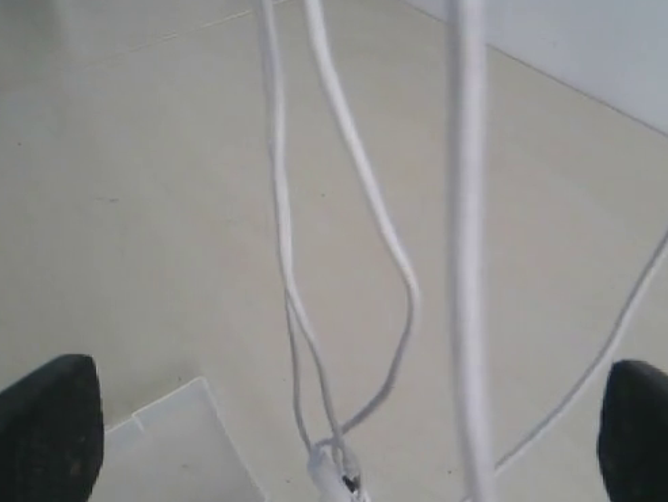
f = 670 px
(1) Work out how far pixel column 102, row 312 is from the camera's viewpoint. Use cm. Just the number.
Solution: 47.8
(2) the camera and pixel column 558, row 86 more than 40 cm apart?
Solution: Yes.
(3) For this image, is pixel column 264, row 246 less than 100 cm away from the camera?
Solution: Yes.
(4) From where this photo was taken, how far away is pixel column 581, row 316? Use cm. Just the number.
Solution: 43.7
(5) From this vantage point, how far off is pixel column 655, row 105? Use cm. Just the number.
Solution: 56.7
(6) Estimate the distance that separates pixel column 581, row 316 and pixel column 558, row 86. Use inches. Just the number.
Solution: 11.6
